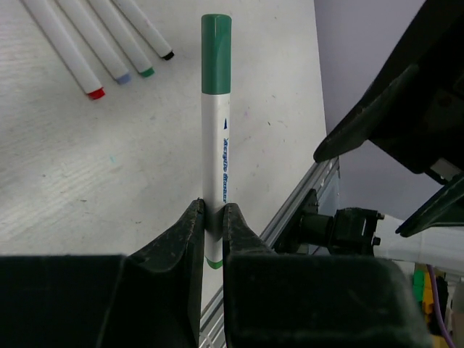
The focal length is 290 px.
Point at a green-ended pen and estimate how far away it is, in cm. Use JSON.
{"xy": [216, 25], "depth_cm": 10.8}
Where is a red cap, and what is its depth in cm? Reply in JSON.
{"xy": [98, 93], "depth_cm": 21.1}
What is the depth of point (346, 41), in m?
0.61
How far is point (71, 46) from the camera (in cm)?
19.1
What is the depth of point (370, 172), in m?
0.75
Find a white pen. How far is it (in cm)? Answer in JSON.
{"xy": [44, 18], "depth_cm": 18.1}
